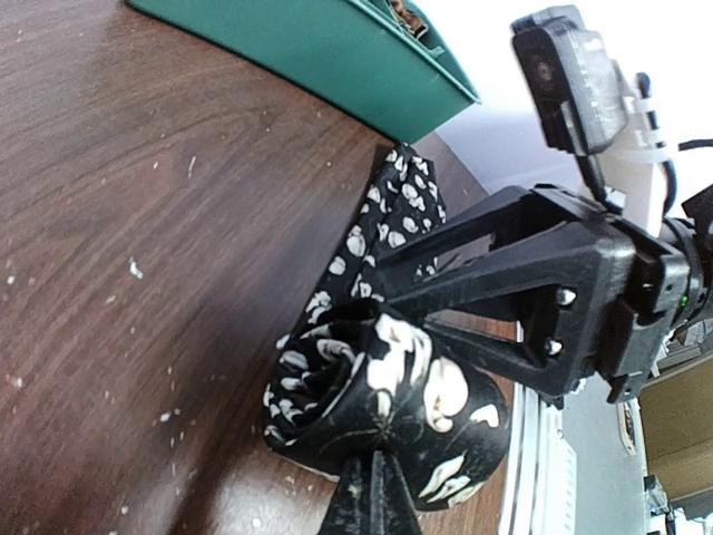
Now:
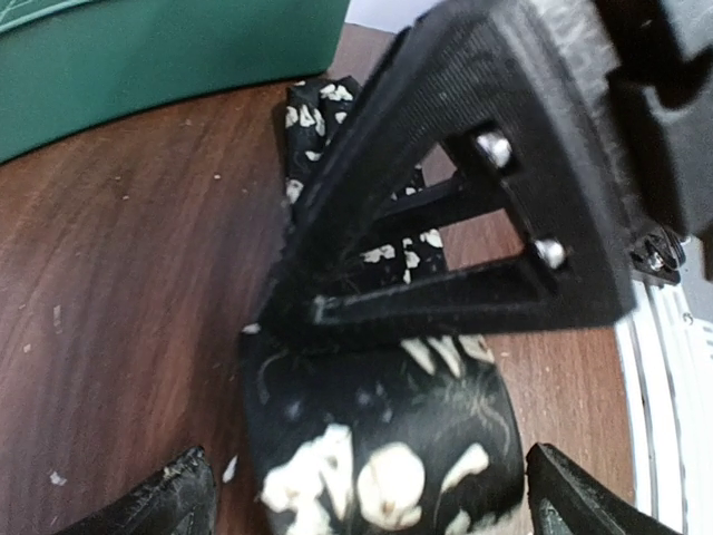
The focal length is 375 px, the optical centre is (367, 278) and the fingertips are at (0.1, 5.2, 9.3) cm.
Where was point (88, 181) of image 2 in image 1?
[242, 97]
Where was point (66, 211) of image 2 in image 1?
[221, 103]
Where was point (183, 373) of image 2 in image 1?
[275, 263]
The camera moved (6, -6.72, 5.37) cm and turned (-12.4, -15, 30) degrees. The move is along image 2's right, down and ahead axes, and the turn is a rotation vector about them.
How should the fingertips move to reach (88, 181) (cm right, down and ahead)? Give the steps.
In image 1: (242, 97)
Lens distortion: too large to triangulate
Depth by eye ≈ 15.5 cm
Right of the camera ≈ -14.6 cm
Down from the camera ≈ -5.1 cm
From the fingertips = (right, down, depth) - fingertips = (-14.6, -5.1, 15.5) - (0.1, 5.2, 9.3) = (-14.7, -10.3, 6.2) cm
Between the fingers? no
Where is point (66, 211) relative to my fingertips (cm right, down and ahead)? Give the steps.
In image 1: (221, 103)
Lens distortion: too large to triangulate
Depth by eye ≈ 14.3 cm
Right of the camera ≈ -15.0 cm
Down from the camera ≈ -3.3 cm
From the fingertips = (right, down, depth) - fingertips = (-15.0, -3.3, 14.3) - (0.1, 5.2, 9.3) = (-15.1, -8.5, 5.0) cm
Between the fingers? no
